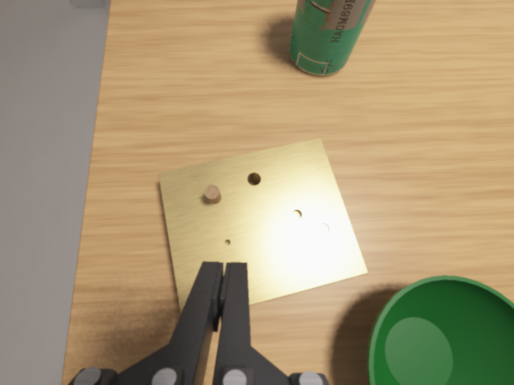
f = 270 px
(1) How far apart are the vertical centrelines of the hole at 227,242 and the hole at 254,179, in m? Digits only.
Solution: 0.057
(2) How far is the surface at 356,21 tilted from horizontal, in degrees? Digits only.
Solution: 89
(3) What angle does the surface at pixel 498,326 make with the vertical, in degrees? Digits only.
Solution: 30
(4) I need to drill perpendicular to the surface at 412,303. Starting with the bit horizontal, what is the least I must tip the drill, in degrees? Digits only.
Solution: 39
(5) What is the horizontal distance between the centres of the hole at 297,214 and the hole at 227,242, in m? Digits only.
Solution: 0.061
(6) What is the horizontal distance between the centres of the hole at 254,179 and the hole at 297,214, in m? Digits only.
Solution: 0.046
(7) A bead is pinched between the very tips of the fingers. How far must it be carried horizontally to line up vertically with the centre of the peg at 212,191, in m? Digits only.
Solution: 0.065
